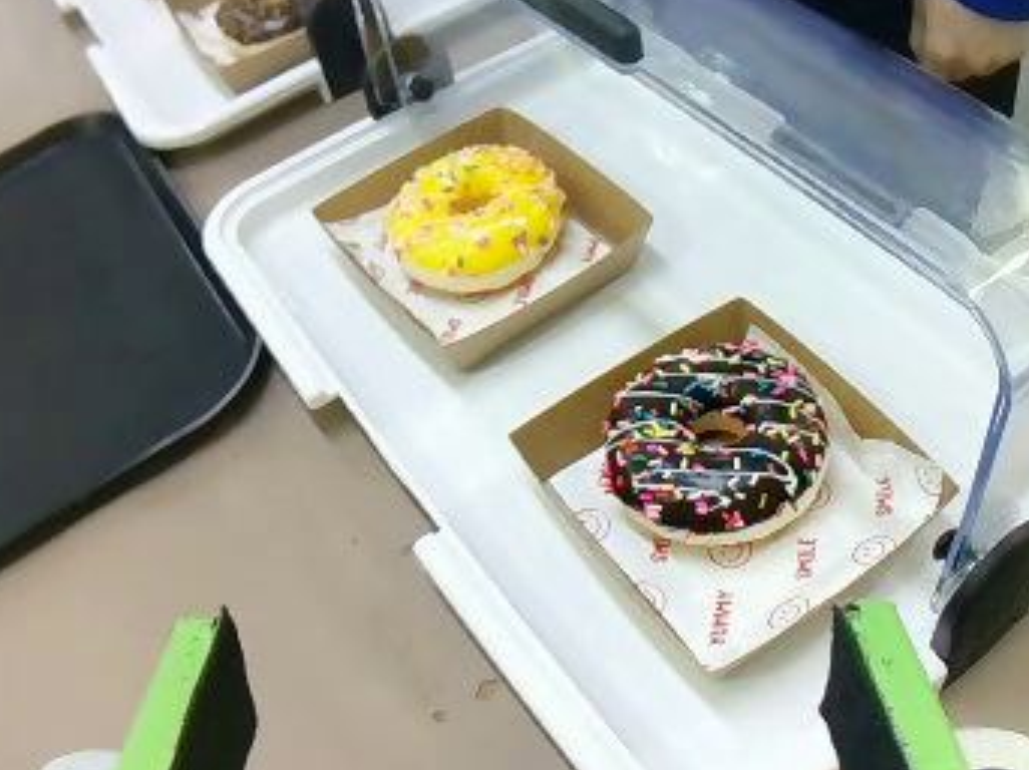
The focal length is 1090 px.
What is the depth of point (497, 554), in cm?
45.1
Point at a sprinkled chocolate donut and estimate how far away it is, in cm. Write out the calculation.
Position in the image: (714, 434)
Edge pixels: (609, 440), (825, 440)
Apparent size = 825 − 609 = 216 px
True size ≈ 8.9 cm
Distance from the camera = focal length × true size / apparent size = 1090 × 8.9 / 216 = 44.9 cm
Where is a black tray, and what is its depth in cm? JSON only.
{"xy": [34, 335], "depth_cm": 58.2}
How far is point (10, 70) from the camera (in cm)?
80.1
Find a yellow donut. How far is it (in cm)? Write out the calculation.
Position in the image: (479, 215)
Edge pixels: (399, 258), (555, 180)
Apparent size = √((555 − 399)² + (258 − 180)²) = 174 px
True size ≈ 9.0 cm
Distance from the camera = focal length × true size / apparent size = 1090 × 9.0 / 174 = 56.4 cm
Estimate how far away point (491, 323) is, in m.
0.515
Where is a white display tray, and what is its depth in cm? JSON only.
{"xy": [696, 756], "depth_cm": 38.4}
